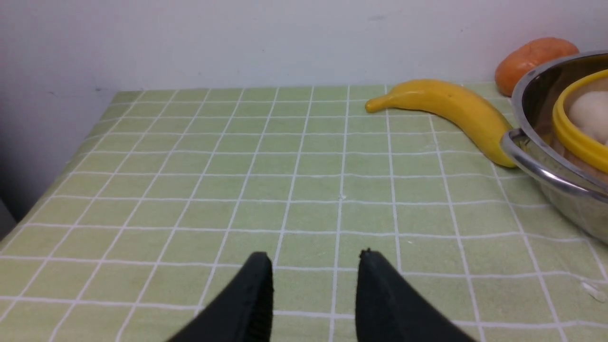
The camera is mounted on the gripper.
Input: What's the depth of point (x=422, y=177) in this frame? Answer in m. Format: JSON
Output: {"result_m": 0.401}
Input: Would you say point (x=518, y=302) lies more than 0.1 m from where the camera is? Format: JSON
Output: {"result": true}
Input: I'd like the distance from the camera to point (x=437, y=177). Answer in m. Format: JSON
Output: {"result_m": 0.400}
